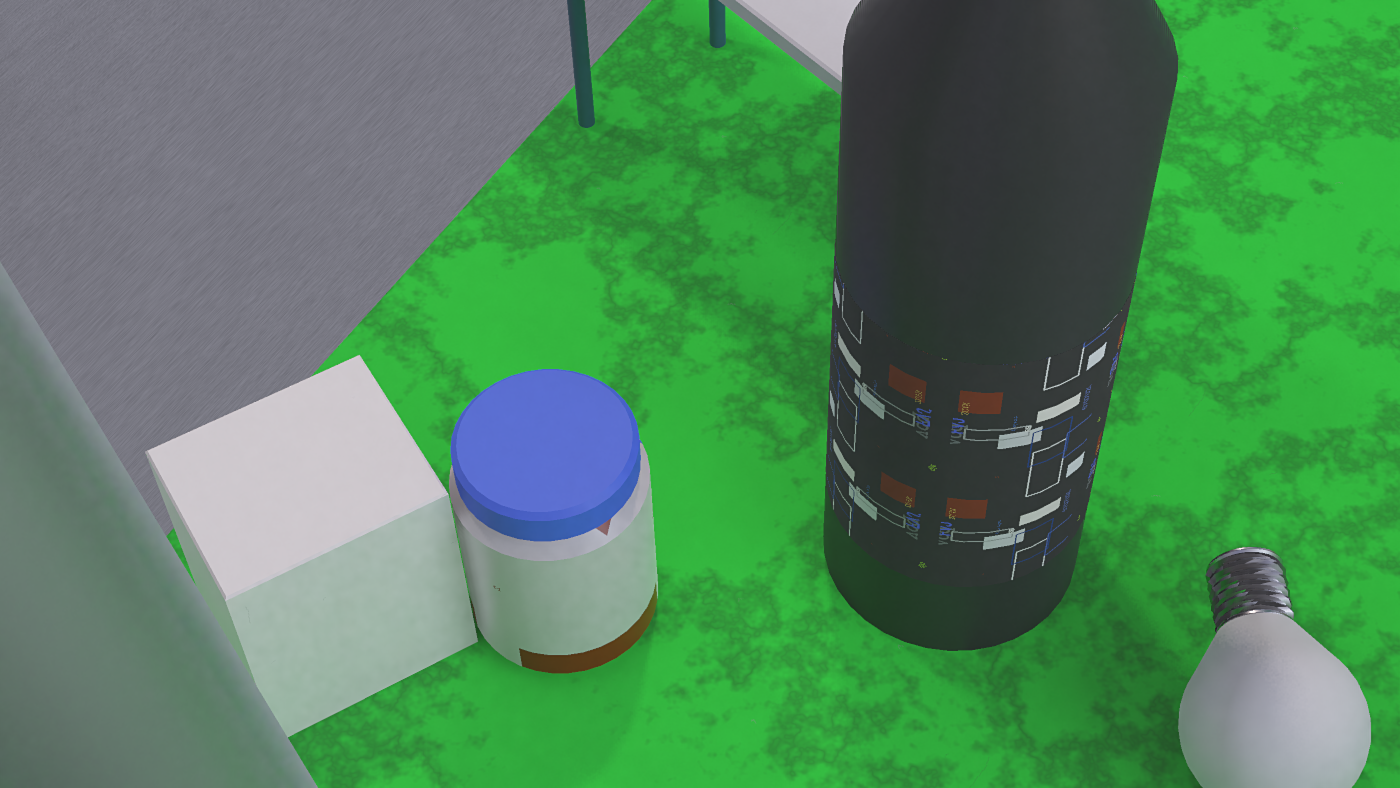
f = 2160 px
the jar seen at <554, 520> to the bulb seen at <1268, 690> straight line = 0.221 m
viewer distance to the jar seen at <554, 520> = 0.651 m
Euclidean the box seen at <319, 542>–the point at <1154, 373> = 0.322 m
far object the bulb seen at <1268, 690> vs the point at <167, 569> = the bulb seen at <1268, 690>
